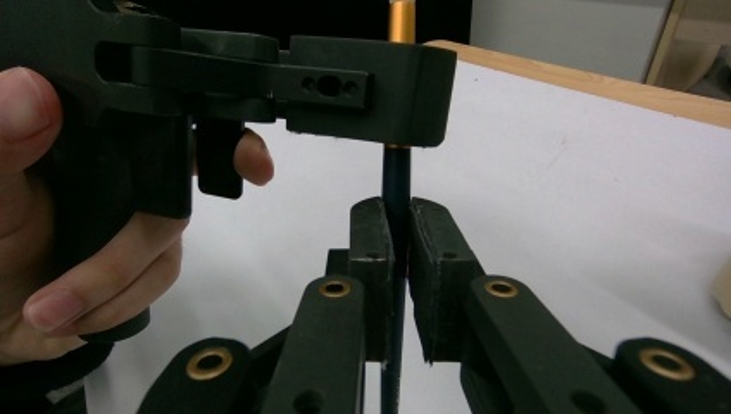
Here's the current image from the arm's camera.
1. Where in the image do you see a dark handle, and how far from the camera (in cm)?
(395,176), 9 centimeters
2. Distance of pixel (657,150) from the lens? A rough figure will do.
Approximately 31 centimeters.
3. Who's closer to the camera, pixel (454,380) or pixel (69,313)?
Looks like pixel (69,313).
